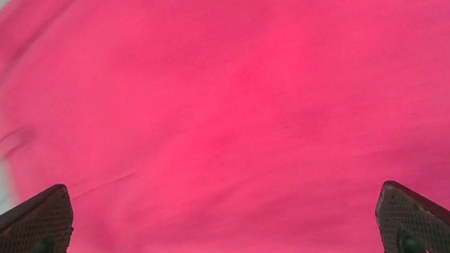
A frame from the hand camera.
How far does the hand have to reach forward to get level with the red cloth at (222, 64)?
10.6 centimetres in the pointing direction.
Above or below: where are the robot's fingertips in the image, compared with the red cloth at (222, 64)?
In the image, the robot's fingertips are below the red cloth at (222, 64).
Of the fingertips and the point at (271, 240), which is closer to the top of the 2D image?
The fingertips are nearer the top of the 2D image than the point at (271, 240).
